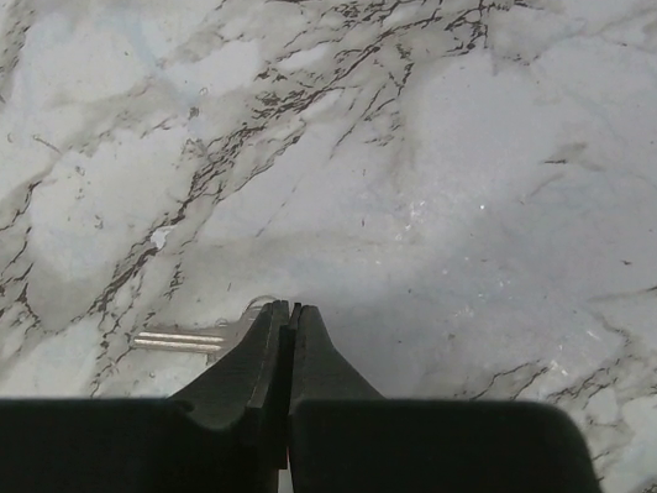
* **the spot at (555, 346) observed depth:** 15cm
* **the spot at (274, 58) distance from lens:** 17cm
* **the spot at (593, 351) observed depth:** 15cm
